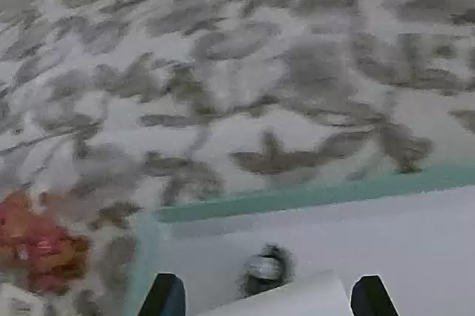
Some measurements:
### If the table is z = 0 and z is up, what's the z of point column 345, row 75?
About 0 millimetres

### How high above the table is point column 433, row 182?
About 22 millimetres

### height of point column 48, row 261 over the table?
About 18 millimetres

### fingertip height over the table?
About 90 millimetres

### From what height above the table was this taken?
About 213 millimetres

